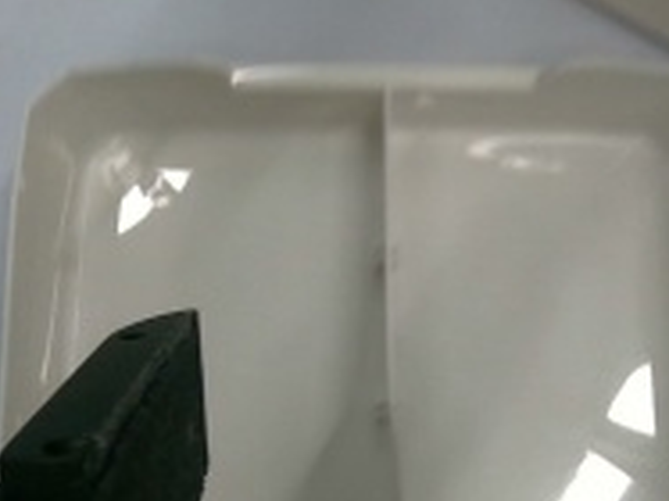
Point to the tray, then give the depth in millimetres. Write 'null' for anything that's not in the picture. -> (395, 327), 203mm
